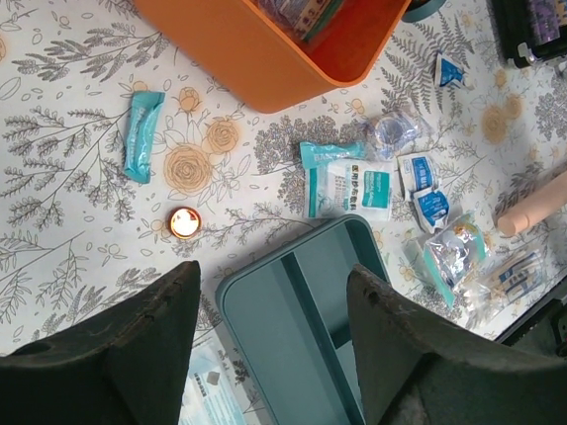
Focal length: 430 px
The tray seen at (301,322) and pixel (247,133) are one hundred seventy-eight millimetres apart.
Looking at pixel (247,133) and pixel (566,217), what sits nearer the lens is pixel (247,133).
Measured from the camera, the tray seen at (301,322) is three hundred ninety-three millimetres away.
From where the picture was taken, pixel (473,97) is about four hundred eighty-six millimetres away.
